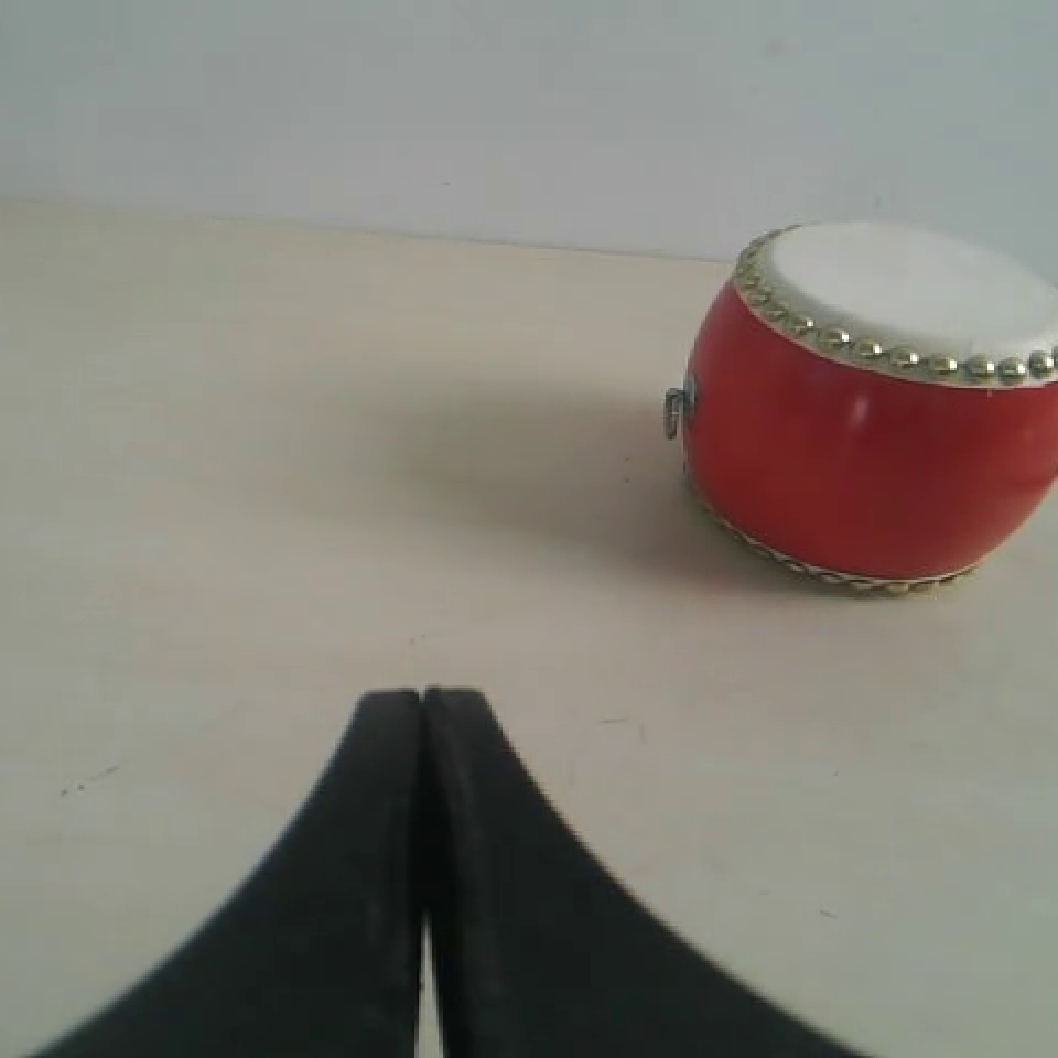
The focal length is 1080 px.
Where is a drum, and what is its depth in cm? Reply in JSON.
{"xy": [871, 408], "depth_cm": 36.4}
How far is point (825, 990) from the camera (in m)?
0.284
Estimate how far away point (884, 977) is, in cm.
28.8
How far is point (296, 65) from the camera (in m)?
0.622
